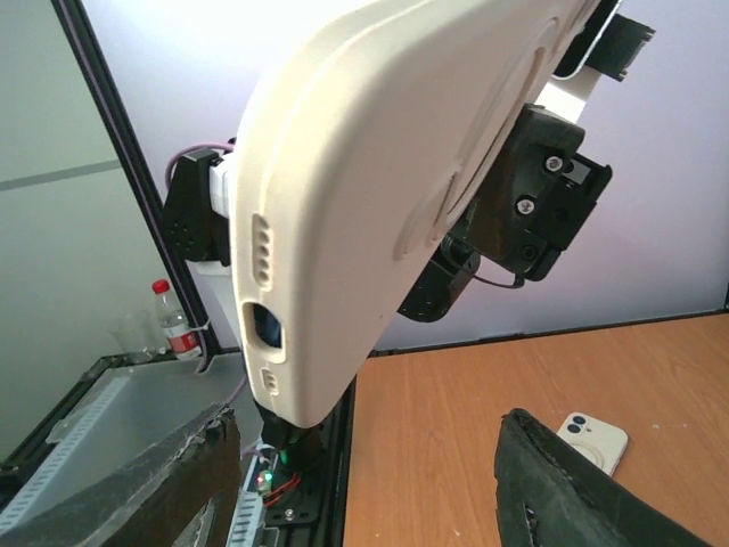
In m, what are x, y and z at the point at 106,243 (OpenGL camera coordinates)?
(-0.544, 0.059, -0.934)

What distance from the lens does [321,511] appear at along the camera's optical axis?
0.551 m

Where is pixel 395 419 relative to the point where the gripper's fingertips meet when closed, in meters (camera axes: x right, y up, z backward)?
(0.047, -0.192, -0.579)

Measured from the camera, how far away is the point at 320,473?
596 millimetres

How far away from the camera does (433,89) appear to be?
57 mm

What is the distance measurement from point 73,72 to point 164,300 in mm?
445

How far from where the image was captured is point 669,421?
58.2 centimetres

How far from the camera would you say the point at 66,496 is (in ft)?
2.140

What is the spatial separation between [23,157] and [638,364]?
1176mm

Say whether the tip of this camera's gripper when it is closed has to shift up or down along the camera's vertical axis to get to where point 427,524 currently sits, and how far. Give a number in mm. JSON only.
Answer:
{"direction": "down", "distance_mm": 265}

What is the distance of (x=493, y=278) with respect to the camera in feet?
2.727

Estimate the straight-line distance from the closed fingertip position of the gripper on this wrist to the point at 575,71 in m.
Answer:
0.187

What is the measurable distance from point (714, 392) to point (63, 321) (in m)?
1.260

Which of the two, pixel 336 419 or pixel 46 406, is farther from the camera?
pixel 46 406

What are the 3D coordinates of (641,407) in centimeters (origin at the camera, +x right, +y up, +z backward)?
(38.4, -18.8, -61.0)

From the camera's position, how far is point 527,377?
0.700 m

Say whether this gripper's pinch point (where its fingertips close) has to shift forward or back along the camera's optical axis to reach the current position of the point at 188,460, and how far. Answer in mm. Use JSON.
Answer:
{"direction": "back", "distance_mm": 25}

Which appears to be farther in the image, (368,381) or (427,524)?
(368,381)

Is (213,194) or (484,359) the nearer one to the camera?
(213,194)

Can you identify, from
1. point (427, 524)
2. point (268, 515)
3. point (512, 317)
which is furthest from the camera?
point (512, 317)

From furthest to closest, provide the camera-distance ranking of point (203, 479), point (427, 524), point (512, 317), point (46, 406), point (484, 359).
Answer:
1. point (46, 406)
2. point (512, 317)
3. point (484, 359)
4. point (427, 524)
5. point (203, 479)

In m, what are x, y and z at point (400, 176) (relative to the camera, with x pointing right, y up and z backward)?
(0.005, 0.013, -0.062)

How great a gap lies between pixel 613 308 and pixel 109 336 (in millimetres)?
1083

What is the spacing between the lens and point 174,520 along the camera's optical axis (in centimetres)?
6.7

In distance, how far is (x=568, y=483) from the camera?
62 millimetres

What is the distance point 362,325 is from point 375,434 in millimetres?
618
